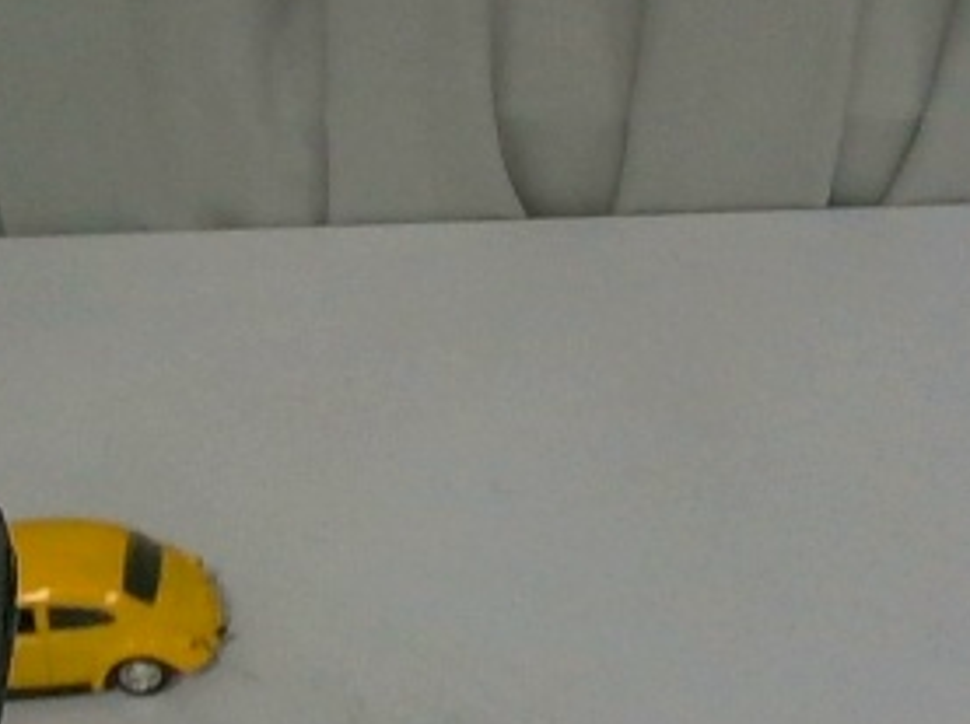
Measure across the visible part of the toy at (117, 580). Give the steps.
Real size ≈ 4.6 cm
Opposite edges: (117, 522), (117, 687)
Size in the image = 687 - 522 = 165 px
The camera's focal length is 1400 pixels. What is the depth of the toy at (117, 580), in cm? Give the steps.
Depth = focal length * real size / size in the image = 1400 * 4.6 / 165 = 39.0 cm
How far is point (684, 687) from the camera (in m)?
0.408
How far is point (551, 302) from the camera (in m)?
0.582
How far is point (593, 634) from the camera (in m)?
0.425
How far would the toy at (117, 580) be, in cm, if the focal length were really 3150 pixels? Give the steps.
Depth = focal length * real size / size in the image = 3150 * 4.6 / 165 = 87.8 cm
